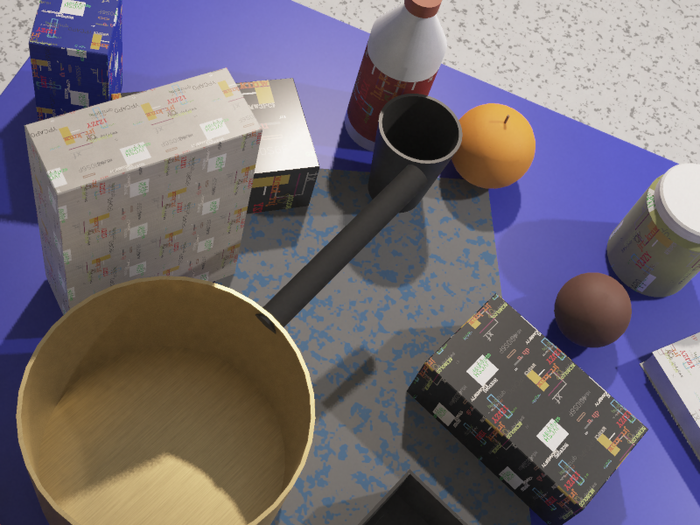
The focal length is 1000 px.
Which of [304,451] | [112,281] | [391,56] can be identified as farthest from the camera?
[391,56]

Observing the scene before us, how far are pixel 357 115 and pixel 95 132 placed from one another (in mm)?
333

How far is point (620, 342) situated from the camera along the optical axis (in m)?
0.916

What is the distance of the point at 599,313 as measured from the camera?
854 mm

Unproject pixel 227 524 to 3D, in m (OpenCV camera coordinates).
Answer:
(-0.093, 0.199, 0.761)

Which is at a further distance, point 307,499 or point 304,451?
point 307,499

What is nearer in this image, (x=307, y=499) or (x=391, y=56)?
(x=307, y=499)

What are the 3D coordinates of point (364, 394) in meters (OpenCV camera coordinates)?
(0.012, 0.110, 0.840)

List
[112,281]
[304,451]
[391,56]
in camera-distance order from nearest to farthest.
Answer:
1. [304,451]
2. [112,281]
3. [391,56]

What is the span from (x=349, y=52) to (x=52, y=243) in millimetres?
414

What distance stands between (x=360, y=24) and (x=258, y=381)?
1.243 meters

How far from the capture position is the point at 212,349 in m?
0.817

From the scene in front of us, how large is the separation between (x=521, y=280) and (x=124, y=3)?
0.476m

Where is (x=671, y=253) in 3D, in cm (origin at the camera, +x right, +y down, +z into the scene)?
(28.2, -0.8, 87.8)

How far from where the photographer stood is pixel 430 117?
0.898 meters

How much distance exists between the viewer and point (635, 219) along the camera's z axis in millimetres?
902

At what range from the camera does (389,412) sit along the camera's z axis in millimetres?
836

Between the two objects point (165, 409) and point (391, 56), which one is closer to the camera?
point (165, 409)

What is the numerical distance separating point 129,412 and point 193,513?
0.313 feet

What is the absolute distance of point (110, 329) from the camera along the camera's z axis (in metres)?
0.765

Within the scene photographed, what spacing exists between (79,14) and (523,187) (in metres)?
0.443

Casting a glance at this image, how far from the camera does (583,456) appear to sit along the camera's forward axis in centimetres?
78.2

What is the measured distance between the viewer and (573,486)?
0.768 meters
